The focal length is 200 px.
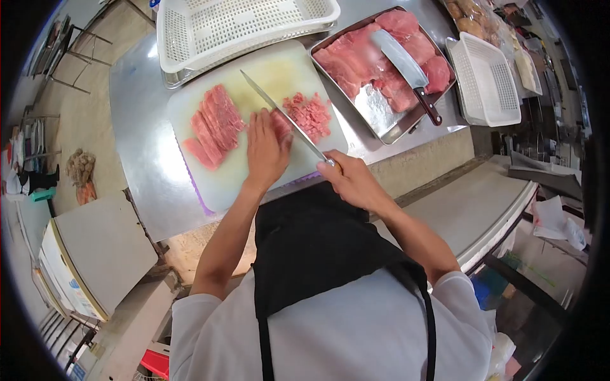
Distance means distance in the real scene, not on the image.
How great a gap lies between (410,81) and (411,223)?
0.37 m

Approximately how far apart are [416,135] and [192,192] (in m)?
0.68

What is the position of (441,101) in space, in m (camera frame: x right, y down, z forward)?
(0.486, -0.281, 0.482)

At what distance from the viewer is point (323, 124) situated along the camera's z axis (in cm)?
43.9

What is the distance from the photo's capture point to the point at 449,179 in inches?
48.03

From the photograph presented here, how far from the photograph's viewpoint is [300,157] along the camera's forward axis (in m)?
0.48

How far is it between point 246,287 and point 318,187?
302mm

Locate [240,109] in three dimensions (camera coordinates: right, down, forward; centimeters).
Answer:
(-14.7, -19.2, 45.9)

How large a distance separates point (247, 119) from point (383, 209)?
37.8 centimetres

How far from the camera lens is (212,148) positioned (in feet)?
1.34

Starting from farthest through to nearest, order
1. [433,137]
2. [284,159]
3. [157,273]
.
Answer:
[157,273], [433,137], [284,159]

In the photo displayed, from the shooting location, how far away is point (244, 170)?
457 mm

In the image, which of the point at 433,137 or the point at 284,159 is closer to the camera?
the point at 284,159

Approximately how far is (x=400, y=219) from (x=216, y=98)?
46.6 cm

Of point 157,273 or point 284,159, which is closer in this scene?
point 284,159

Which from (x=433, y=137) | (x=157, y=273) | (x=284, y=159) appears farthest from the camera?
(x=157, y=273)

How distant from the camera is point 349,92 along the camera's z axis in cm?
42.7

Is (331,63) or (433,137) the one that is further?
(433,137)

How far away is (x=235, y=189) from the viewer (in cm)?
47.3

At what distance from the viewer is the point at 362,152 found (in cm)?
50.0

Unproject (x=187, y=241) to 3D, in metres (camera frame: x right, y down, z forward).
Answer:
(-0.930, 0.478, 1.408)

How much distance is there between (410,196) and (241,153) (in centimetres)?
132.4

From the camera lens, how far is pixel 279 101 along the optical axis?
1.438 feet
